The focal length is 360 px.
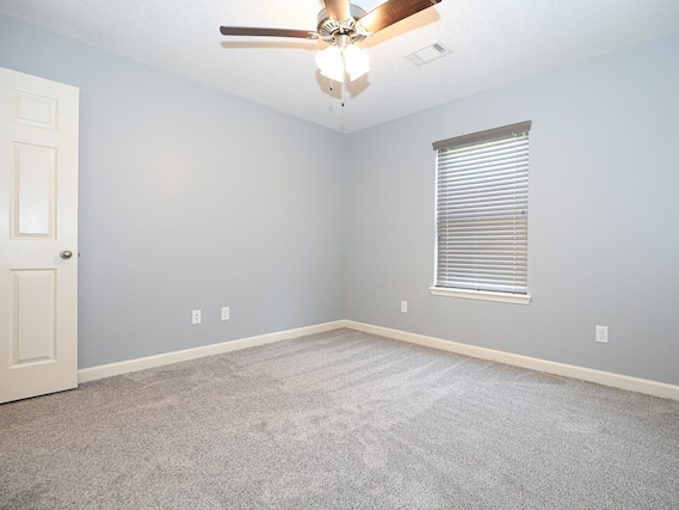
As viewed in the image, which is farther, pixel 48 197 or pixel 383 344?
pixel 383 344

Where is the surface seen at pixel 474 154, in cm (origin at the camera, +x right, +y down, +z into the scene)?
(128, -95, 336)

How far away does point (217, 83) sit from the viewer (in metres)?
3.28

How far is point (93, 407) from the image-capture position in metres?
2.28

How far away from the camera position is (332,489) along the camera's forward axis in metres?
1.49

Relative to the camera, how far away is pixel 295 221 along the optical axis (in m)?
4.05

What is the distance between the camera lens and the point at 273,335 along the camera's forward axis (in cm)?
384

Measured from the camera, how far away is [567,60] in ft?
8.88

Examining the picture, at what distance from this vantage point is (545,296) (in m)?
2.90

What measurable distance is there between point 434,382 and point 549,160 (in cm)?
200

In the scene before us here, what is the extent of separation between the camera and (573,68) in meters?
2.75

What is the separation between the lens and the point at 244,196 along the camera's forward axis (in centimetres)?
362

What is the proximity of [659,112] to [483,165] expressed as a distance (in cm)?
126

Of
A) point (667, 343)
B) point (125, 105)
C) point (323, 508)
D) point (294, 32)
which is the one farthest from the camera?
point (125, 105)

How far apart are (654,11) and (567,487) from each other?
2.71 m

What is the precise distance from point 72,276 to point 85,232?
0.36 meters

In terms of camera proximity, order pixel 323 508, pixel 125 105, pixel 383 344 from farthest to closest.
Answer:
pixel 383 344 → pixel 125 105 → pixel 323 508

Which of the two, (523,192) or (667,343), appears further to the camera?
(523,192)

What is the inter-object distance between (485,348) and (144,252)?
10.00 ft

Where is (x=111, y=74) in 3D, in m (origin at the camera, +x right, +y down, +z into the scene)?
(-1.72, -1.36, 2.83)

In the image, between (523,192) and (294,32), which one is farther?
(523,192)

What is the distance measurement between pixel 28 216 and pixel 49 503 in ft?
5.85

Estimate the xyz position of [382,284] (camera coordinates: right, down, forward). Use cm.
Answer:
(50, 34, 413)
